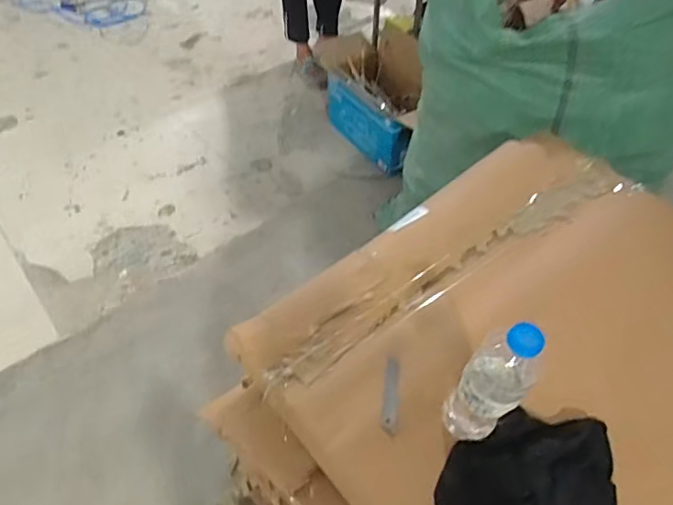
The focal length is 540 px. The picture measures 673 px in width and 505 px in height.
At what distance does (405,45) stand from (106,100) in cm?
136.5

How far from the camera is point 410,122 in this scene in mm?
1866

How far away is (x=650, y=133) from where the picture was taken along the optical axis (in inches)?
57.55

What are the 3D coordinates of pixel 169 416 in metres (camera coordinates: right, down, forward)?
(-0.446, 0.437, 1.427)

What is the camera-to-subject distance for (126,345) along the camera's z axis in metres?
1.58

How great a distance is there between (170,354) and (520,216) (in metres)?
1.07

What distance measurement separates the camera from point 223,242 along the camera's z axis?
1898 millimetres

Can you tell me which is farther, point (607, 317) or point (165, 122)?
point (165, 122)

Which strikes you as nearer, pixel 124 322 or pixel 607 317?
pixel 607 317

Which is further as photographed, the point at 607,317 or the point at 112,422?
the point at 112,422

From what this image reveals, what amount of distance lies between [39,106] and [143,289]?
47.11 inches

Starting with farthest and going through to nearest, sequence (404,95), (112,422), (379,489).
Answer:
(404,95), (112,422), (379,489)

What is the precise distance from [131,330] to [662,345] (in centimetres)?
135.6

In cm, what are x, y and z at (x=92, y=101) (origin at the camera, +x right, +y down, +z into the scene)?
(-111.3, -68.9, 241.0)

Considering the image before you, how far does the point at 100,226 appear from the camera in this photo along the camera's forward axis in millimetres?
1921

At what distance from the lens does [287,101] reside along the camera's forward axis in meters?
2.51

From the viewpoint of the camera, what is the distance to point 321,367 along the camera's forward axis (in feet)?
2.39

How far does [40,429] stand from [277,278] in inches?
32.17

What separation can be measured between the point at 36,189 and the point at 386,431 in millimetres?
1868

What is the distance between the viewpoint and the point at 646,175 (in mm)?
1537

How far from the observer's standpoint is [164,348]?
61.35 inches

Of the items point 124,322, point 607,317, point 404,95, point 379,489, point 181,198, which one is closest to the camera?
point 379,489

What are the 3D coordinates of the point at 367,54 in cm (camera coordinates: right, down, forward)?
(12.9, -83.8, 228.9)
